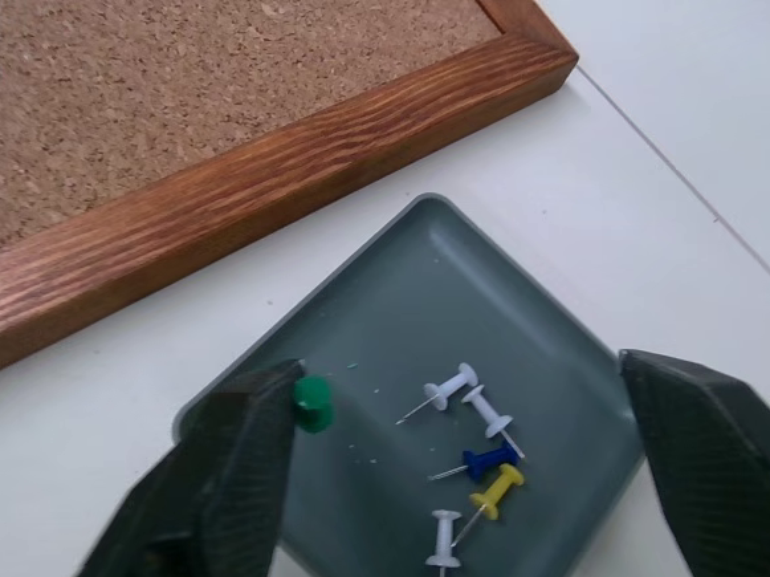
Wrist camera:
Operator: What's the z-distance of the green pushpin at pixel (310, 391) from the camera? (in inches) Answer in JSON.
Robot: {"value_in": 3.9}
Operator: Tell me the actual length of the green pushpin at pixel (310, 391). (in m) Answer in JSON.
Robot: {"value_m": 0.011}
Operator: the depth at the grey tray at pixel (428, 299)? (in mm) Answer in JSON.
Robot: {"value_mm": 150}
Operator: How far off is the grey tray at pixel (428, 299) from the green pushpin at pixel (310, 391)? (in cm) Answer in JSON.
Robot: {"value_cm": 6.0}
